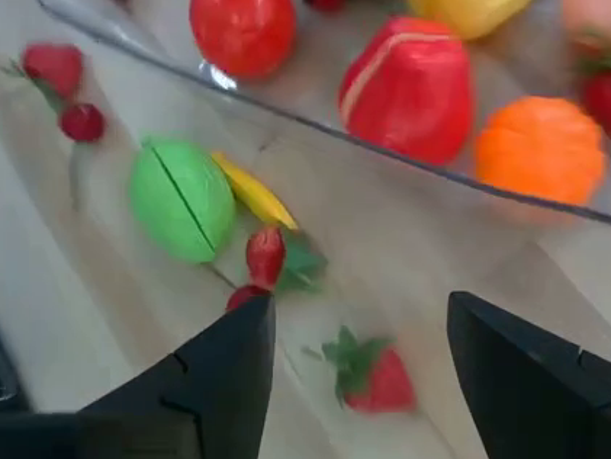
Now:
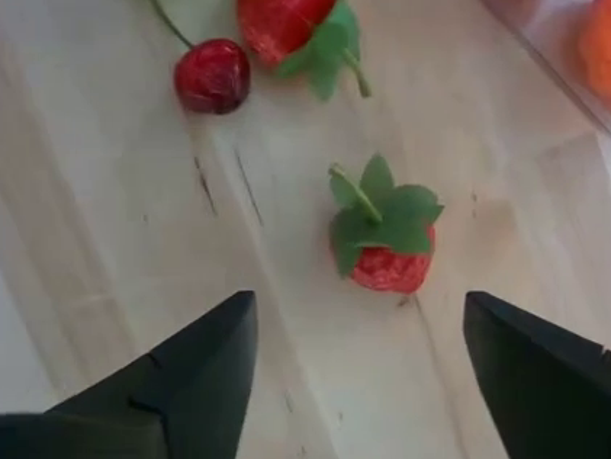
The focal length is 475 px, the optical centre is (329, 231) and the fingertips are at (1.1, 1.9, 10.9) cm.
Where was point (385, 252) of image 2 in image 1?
[358, 391]
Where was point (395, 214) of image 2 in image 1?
[360, 364]
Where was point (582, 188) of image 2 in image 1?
[539, 287]
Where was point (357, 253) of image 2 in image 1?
[343, 396]
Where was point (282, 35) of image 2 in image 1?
[265, 277]
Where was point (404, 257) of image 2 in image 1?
[373, 392]
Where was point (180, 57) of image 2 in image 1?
[231, 294]
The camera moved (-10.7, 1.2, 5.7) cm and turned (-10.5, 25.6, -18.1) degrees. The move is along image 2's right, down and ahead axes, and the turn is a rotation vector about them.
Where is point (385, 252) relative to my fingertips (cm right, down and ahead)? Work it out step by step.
Same point in image 1: (358, 391)
Lens distortion: small
Corrected for the turn = (358, 391) rotated by (10.5, -25.6, 18.1) degrees = (101, 275)
Parallax in x = 101 - 385 = -284 px
Pixels from centre = 101 - 329 = -228 px
Depth = (focal length * move right - pixels from centre * move ahead) / parallax = (475 * (-10.7) - (-228) * 5.7) / (-284) = (-5082.5 - (-1299.6)) / (-284) = -3782.9 / (-284) = 13.3 cm
Right of the camera = (x - centre x) * depth / focal length = (385 - 329) * 13.3 / 475 = 1.6 cm
Down from the camera = (y - centre y) * depth / focal length = (252 - 231) * 13.3 / 475 = 0.6 cm
From the fingertips = (right, down, depth) - fingertips = (1.6, 0.6, 13.3) - (1.1, 1.9, 10.9) = (0.5, -1.3, 2.4) cm
Between the fingers? no
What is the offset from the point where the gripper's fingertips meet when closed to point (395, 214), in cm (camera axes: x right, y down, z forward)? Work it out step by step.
Same point in image 1: (360, 364)
Lens distortion: small
Corrected for the turn = (360, 364) rotated by (10.5, -25.6, 18.1) degrees = (111, 250)
Parallax in x = 111 - 395 = -284 px
Pixels from centre = 111 - 329 = -218 px
Depth = (focal length * move right - pixels from centre * move ahead) / parallax = (475 * (-10.7) - (-218) * 5.7) / (-284) = (-5082.5 - (-1242.6)) / (-284) = -3839.9 / (-284) = 13.5 cm
Right of the camera = (x - centre x) * depth / focal length = (395 - 329) * 13.5 / 475 = 1.9 cm
Down from the camera = (y - centre y) * depth / focal length = (214 - 231) * 13.5 / 475 = -0.5 cm
From the fingertips = (right, down, depth) - fingertips = (1.9, -0.5, 13.5) - (1.1, 1.9, 10.9) = (0.8, -2.4, 2.6) cm
Between the fingers? no
